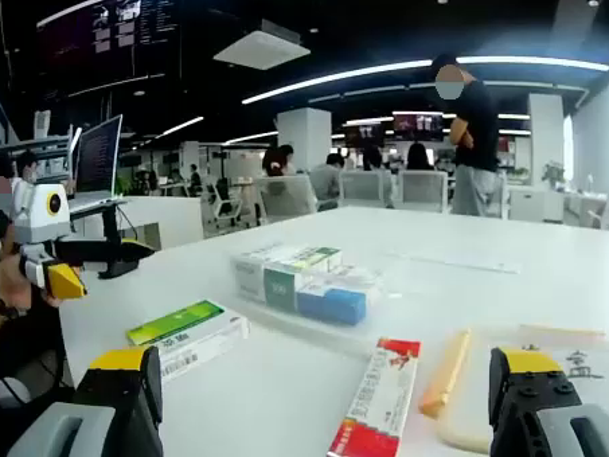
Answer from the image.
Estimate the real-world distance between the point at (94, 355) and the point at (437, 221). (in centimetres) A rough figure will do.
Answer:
96
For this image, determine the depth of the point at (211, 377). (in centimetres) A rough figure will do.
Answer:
23
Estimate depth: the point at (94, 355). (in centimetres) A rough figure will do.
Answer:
24
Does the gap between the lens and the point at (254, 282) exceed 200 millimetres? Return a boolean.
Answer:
True
